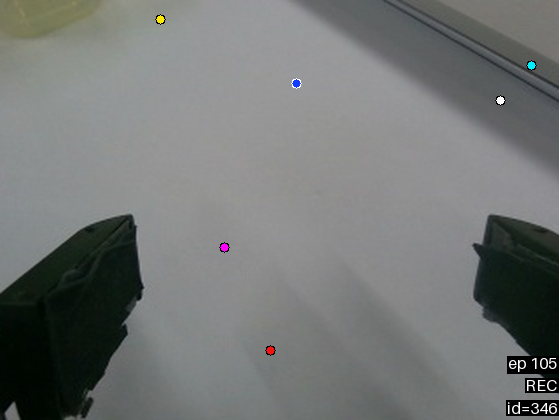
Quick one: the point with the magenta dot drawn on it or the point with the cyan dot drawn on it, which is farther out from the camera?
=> point with the cyan dot drawn on it
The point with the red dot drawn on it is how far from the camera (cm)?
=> 13.0
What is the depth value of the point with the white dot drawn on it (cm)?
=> 19.0
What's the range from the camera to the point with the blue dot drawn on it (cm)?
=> 19.8
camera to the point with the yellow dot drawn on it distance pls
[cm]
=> 22.8
